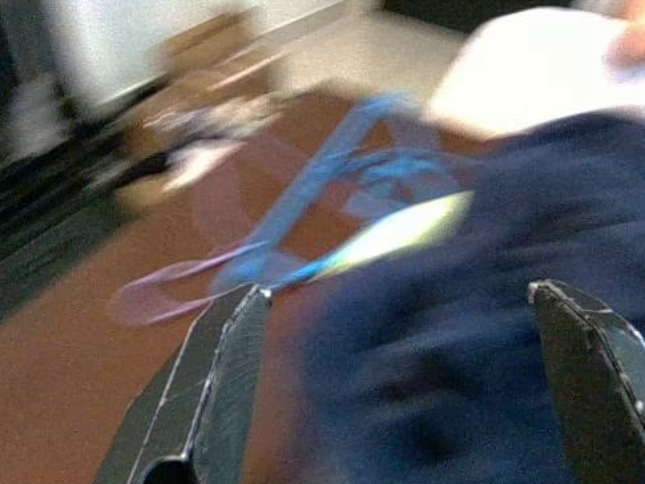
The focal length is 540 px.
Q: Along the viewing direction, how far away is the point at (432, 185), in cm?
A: 48.6
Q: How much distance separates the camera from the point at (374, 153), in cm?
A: 52.8
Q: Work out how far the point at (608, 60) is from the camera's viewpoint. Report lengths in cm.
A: 65.6
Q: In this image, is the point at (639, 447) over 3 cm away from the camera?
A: yes
